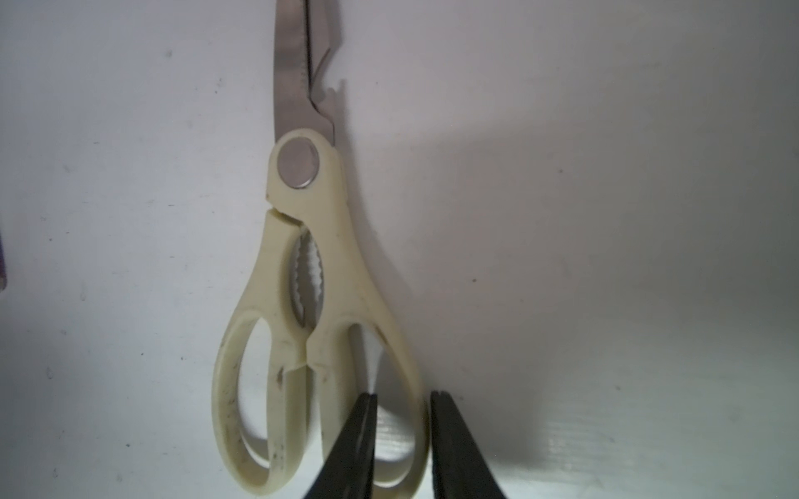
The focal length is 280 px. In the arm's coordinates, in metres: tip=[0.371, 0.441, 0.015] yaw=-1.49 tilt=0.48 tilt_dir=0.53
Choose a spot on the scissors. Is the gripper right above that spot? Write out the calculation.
Scissors: pixel (306, 188)
Where the gripper would land: (399, 407)
Offset right in the picture ≈ -0.029 m
Offset up in the picture ≈ 0.069 m
Picture right, in the arm's axes = (cos(yaw), sin(yaw)) = (cos(-1.49), sin(-1.49)) = (0.081, -0.997)
Picture up, in the arm's axes = (-sin(yaw), cos(yaw)) = (0.997, 0.081)
Move = offset right × picture right + offset up × picture up = -0.029 × (0.081, -0.997) + 0.069 × (0.997, 0.081) = (0.066, 0.035) m
Target = tip + move = (0.371, 0.441) + (0.066, 0.035) = (0.437, 0.476) m
Distance to move = √(0.066² + 0.035²) = 0.075 m
Lined up (within 0.02 m)? 0.075 ≥ 0.02, so no
